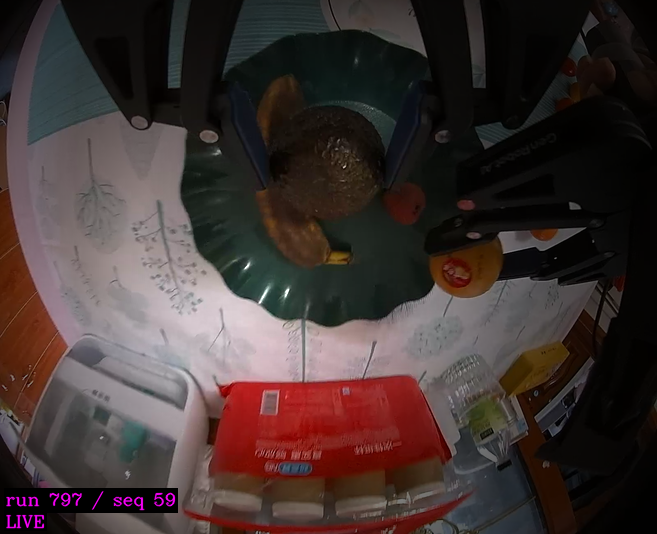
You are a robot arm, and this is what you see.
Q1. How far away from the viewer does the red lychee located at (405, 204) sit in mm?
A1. From where the picture was taken, the red lychee located at (405, 204) is about 174 millimeters away.

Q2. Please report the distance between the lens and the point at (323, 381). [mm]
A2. Looking through the camera, the point at (323, 381) is about 316 millimeters away.

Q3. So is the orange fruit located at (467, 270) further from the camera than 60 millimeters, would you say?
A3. Yep.

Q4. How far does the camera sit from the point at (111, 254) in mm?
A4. The depth at the point at (111, 254) is 204 millimeters.

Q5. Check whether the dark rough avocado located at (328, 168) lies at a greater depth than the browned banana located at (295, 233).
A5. Nope.

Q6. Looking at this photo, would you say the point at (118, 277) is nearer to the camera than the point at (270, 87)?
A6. Nope.

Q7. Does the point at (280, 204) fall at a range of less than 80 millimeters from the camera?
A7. Nope.

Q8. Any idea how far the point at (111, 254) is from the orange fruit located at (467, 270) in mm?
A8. A string stretched from the point at (111, 254) to the orange fruit located at (467, 270) would measure 332 millimeters.

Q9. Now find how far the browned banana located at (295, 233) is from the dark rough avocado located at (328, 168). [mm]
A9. In the real scene, the dark rough avocado located at (328, 168) and the browned banana located at (295, 233) are separated by 75 millimeters, point to point.

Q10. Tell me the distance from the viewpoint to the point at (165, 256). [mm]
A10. The depth at the point at (165, 256) is 212 millimeters.

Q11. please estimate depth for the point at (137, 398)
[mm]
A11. The depth at the point at (137, 398) is 203 millimeters.

